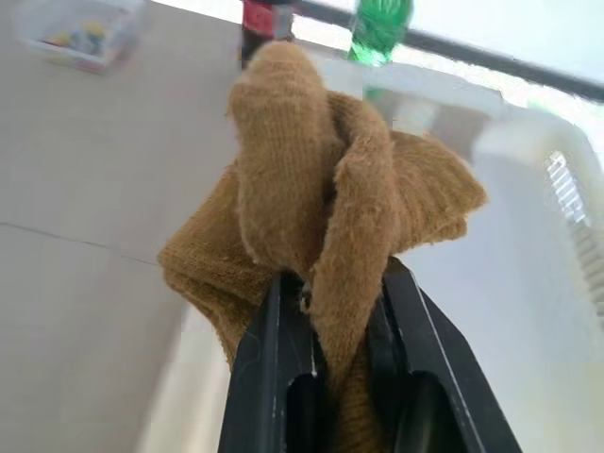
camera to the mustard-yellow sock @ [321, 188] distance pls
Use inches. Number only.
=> 2.9
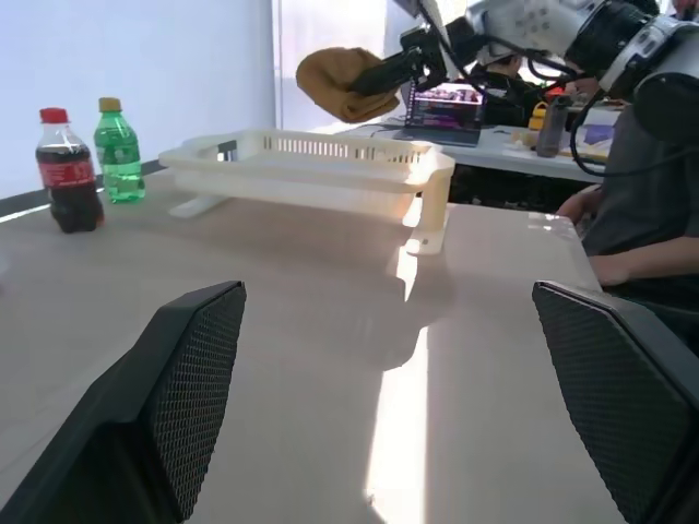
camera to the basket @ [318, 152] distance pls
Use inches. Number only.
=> 28.5
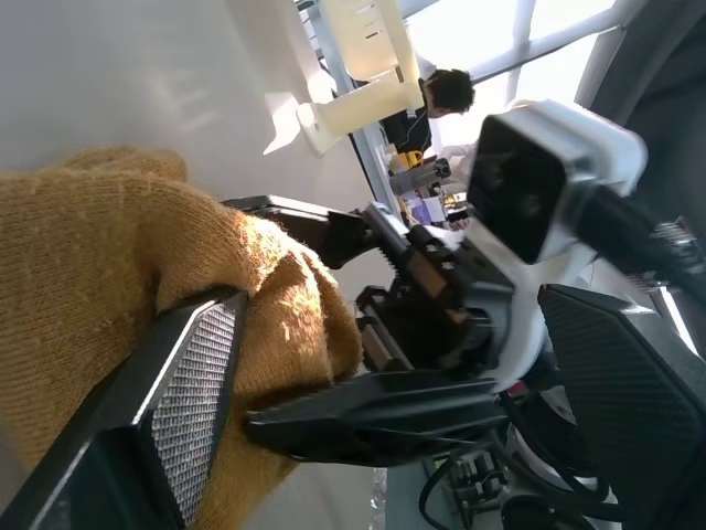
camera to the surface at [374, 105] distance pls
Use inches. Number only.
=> 16.2
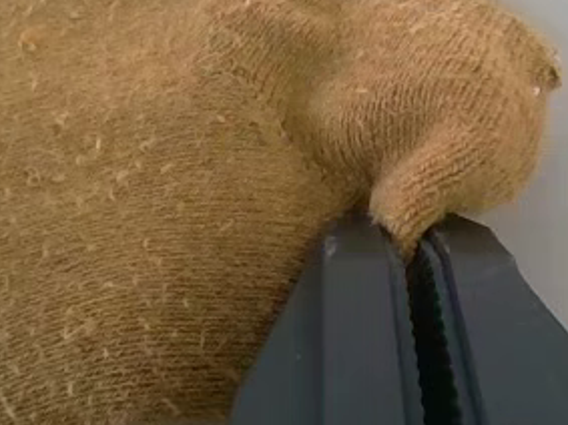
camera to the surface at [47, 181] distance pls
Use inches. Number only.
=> 3.8
